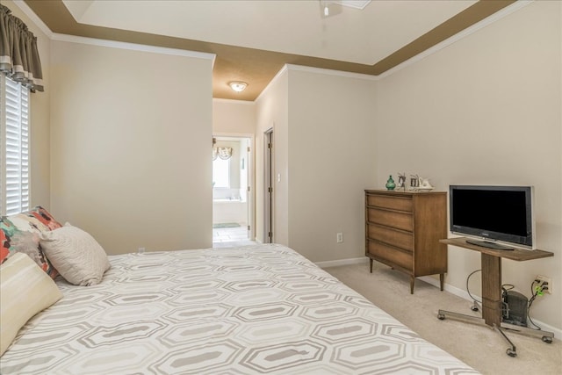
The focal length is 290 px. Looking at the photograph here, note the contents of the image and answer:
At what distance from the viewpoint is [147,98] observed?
334 centimetres

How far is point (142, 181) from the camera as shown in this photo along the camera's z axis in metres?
3.32

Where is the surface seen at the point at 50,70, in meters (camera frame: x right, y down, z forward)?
(-2.43, -1.23, 3.04)

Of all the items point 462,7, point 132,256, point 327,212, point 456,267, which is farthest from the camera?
point 327,212

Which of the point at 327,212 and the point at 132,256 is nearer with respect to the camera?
the point at 132,256

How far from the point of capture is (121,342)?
3.34ft

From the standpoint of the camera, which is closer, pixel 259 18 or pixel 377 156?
pixel 259 18

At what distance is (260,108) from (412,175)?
2.86 metres

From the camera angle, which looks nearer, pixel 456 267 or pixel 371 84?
pixel 456 267

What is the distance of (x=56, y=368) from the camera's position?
0.87m

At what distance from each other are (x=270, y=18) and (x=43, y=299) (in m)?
2.93

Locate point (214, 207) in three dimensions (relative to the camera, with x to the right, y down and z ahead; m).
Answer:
(-1.82, 0.56, 7.95)

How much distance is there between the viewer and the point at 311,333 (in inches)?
41.7

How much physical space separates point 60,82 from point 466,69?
167 inches

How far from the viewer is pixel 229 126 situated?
5387 mm

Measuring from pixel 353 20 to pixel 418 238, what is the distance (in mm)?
2408

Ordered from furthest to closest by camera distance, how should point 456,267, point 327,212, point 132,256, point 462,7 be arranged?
point 327,212, point 456,267, point 462,7, point 132,256

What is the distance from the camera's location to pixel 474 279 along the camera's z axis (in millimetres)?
2889

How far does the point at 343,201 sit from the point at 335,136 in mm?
931

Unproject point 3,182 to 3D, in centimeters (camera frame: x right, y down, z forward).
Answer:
(-216, -4, 225)

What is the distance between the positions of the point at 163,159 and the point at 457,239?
3213mm

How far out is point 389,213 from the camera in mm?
3426

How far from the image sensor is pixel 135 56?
3299mm
